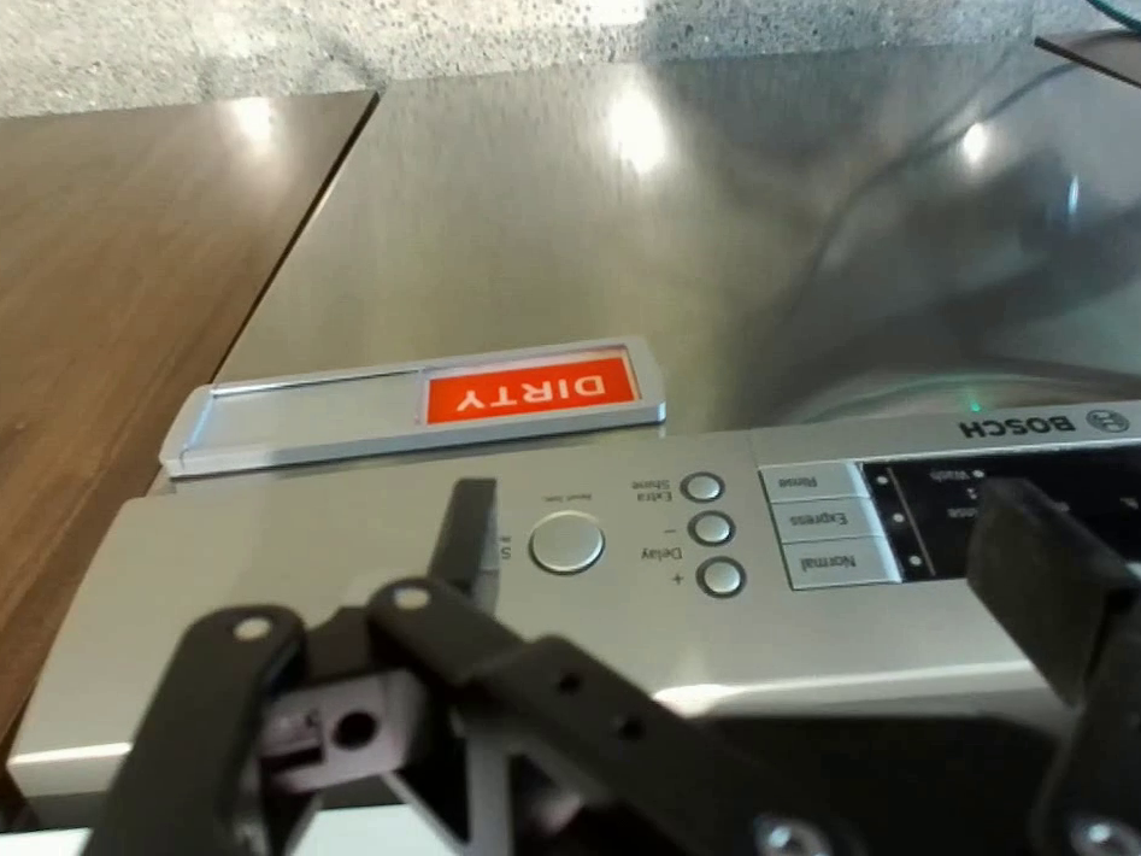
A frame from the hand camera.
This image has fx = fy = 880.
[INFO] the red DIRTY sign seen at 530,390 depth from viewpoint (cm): 32
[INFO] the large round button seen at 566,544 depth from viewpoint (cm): 25
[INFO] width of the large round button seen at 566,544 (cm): 2
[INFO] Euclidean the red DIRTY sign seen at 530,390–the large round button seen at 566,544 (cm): 9
